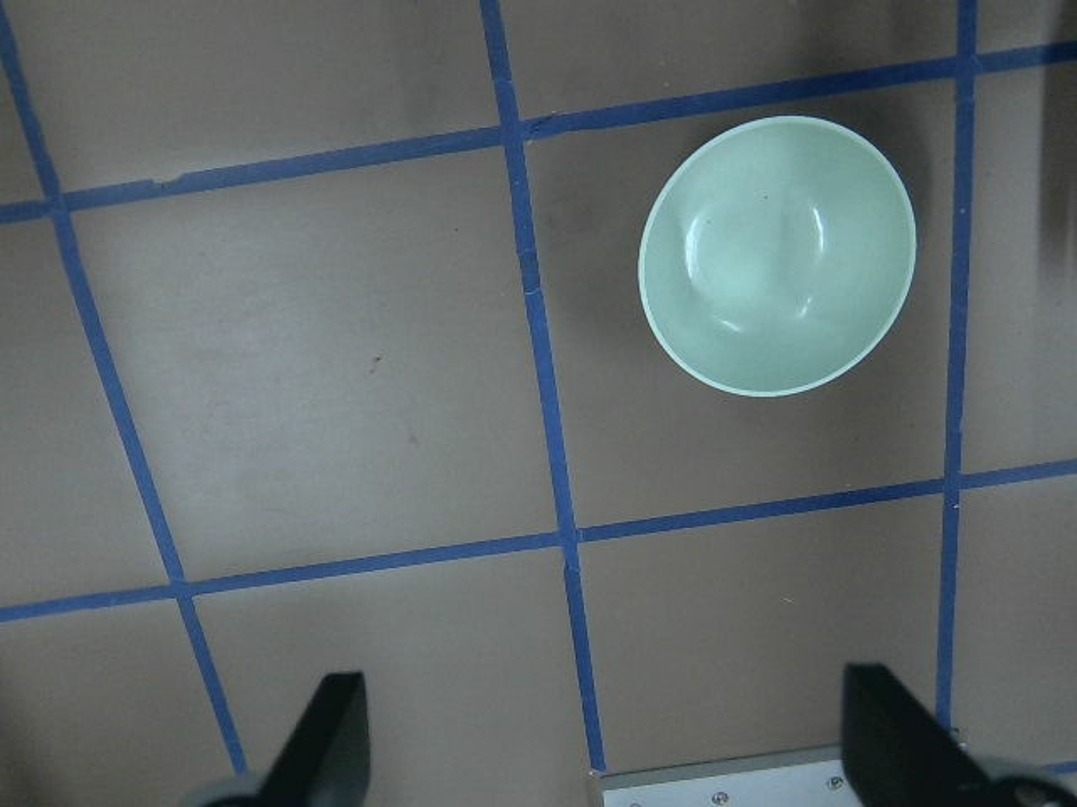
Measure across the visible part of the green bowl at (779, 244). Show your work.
Actual size ≈ 13.5 cm
Opposite edges: (640, 256), (914, 256)
Apparent size = 914 - 640 = 274 px
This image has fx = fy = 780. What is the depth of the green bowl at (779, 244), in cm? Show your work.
Depth = focal length * actual size / apparent size = 780 * 13.5 / 274 = 38.4 cm
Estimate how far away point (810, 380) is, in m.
0.41
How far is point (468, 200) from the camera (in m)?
0.42
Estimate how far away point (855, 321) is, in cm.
40.7
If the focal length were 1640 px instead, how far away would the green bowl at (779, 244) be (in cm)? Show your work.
Depth = focal length * actual size / apparent size = 1640 * 13.5 / 274 = 80.8 cm
